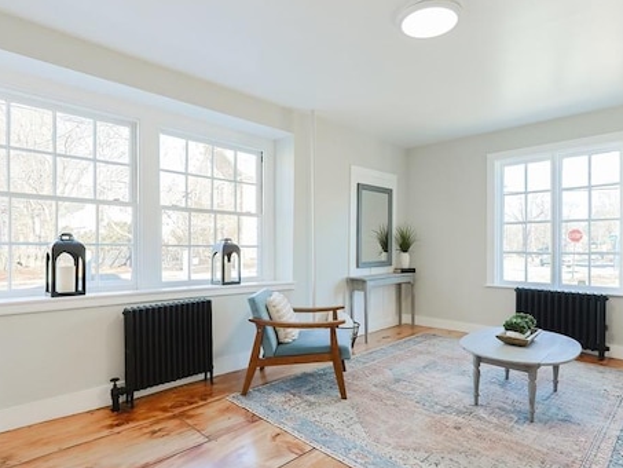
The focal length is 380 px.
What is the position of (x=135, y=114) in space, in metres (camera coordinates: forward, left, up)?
(3.11, 1.42, 0.96)

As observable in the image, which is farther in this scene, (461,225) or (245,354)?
(461,225)

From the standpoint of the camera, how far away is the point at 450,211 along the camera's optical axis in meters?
5.06

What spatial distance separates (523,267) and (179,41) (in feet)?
14.0

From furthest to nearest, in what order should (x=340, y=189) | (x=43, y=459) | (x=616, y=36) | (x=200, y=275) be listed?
(x=340, y=189), (x=200, y=275), (x=616, y=36), (x=43, y=459)

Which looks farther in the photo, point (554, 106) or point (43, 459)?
point (554, 106)

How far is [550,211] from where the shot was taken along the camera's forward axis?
4.30 meters

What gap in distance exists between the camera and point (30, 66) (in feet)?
8.25

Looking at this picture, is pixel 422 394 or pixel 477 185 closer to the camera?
pixel 422 394

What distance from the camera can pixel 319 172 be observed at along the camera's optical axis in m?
4.26

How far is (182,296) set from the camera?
3.15m

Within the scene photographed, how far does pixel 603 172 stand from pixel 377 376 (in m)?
3.21

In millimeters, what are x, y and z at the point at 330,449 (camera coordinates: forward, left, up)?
(2090, -110, -1207)

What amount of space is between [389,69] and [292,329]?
7.28ft

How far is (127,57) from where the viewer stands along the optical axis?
9.28 feet

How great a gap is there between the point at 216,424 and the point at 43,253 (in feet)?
5.65

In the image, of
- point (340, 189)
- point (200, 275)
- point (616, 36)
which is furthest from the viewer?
point (340, 189)

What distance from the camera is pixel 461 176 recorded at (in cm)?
496

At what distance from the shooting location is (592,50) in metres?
2.70

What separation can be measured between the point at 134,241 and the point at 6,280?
2.80ft

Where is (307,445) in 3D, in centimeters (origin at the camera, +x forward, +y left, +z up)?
(215, 2, -121)

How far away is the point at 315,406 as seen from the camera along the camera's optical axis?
2632mm

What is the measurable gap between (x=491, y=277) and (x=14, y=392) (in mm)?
4725
